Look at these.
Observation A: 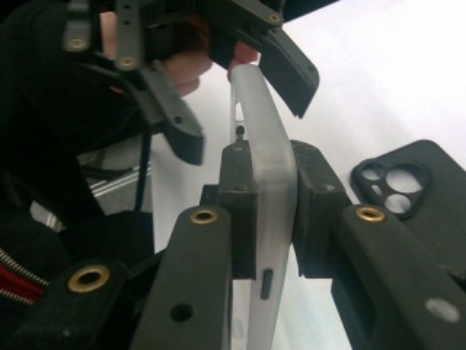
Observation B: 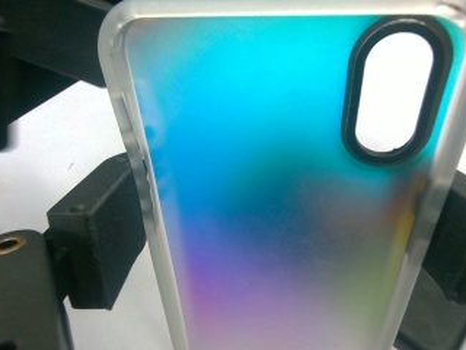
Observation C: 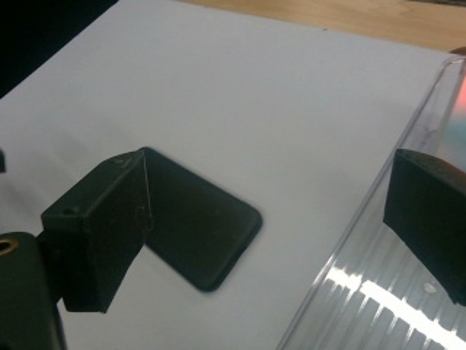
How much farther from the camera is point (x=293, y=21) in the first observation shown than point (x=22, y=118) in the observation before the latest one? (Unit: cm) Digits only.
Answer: 7.8
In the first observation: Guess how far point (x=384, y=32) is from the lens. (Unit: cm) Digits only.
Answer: 39.3
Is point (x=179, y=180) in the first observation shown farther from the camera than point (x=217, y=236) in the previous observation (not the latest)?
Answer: yes
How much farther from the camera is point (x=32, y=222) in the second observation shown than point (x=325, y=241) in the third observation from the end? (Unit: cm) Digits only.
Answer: 21.0
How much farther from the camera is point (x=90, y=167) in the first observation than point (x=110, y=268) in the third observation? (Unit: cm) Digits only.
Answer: 140.0
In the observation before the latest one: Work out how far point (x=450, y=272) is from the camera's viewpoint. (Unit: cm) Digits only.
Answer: 7.5
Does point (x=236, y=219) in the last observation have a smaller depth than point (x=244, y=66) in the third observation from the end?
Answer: no
